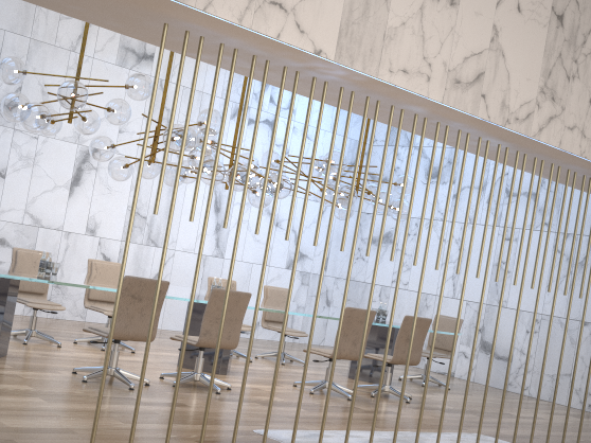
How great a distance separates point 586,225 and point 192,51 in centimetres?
975

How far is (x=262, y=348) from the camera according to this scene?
47.2 ft

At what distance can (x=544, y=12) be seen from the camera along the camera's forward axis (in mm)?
6687

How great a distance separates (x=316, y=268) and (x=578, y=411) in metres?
5.21

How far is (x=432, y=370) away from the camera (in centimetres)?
1560

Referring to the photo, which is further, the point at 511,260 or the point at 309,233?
the point at 309,233

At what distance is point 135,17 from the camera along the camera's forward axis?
5.05 m

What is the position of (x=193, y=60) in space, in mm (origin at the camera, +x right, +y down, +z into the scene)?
(-1580, -2473, 14455)

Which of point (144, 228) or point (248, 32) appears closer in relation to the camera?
point (248, 32)

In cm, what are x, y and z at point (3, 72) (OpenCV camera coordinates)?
(-283, -144, 899)

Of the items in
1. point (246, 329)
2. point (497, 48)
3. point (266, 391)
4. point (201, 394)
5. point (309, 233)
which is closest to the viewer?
point (497, 48)

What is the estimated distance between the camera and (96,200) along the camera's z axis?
13490mm

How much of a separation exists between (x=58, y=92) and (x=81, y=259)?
207 inches

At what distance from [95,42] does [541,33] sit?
8102 millimetres

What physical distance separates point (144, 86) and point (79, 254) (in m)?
4.67

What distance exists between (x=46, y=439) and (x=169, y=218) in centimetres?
180

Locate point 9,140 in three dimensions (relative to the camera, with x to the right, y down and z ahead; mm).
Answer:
(-3862, -1092, 12488)

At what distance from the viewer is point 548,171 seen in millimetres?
8193

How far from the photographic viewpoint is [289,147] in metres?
16.0

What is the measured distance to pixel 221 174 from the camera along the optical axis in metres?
9.86

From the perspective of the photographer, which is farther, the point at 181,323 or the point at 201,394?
the point at 181,323

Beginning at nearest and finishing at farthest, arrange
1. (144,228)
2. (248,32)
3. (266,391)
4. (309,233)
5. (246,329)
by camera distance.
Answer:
(248,32)
(266,391)
(246,329)
(144,228)
(309,233)

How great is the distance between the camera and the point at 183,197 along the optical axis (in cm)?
1455
